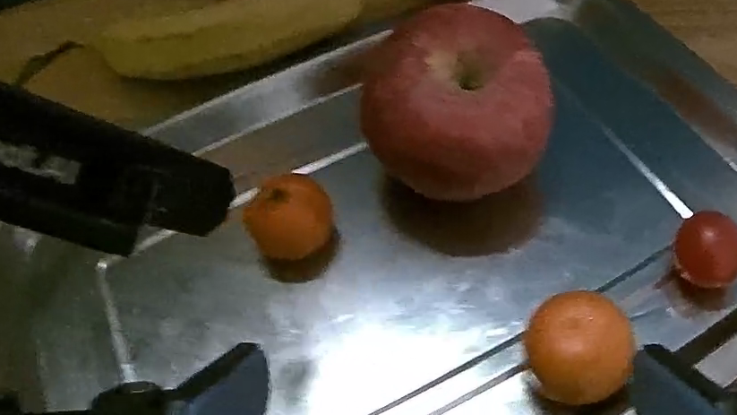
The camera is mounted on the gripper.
Operator: For a robot that picked up the red apple, which way would it carry it to reach the banana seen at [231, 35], left or right in the frame?
Robot: left
Operator: Hey, can you tell me if the red apple is narrower than 3 centimeters?
Robot: no
Operator: With respect to the image's vertical axis, is the red apple displaced down or up from the banana?
Robot: down
